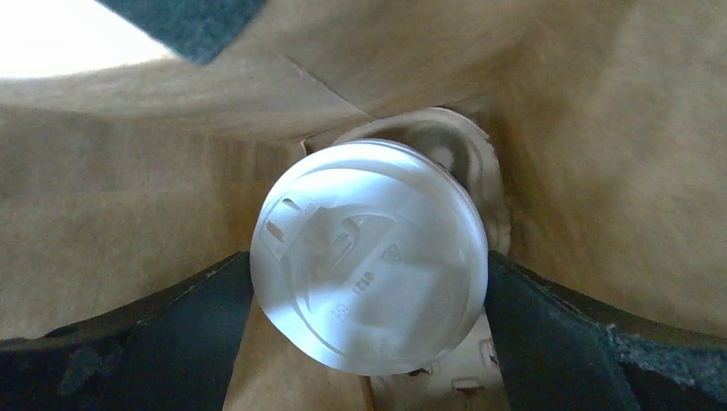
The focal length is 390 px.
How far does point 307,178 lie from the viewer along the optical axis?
12.4 centimetres

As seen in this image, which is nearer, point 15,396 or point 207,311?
point 15,396

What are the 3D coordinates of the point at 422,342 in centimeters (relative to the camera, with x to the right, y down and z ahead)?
(1.9, 4.4, 12.6)

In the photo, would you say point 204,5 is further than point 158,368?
No

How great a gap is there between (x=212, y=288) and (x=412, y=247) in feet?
0.20

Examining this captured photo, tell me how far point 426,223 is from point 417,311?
30 millimetres

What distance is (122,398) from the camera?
0.233 ft

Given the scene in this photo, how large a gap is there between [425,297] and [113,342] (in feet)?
0.28

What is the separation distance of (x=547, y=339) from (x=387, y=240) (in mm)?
51

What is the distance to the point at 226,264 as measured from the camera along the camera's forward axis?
125 millimetres

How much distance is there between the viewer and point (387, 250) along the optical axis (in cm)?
12.3

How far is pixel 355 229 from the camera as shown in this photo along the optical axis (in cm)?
12.3

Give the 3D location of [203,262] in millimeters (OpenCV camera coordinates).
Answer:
(-57, 20, 139)

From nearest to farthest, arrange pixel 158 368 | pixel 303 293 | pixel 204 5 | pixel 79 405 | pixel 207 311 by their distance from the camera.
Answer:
pixel 204 5 < pixel 79 405 < pixel 158 368 < pixel 207 311 < pixel 303 293

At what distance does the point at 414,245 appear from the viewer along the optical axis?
0.12 m

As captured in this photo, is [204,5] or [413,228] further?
[413,228]

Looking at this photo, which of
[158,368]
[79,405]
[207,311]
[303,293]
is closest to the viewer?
[79,405]

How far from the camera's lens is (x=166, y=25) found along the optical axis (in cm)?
4.2

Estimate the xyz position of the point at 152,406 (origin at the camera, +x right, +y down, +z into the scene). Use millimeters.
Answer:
(-44, 42, 81)

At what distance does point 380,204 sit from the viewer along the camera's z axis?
0.12m

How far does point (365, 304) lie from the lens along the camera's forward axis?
0.13 metres

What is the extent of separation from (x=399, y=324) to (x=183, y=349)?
6.4 centimetres
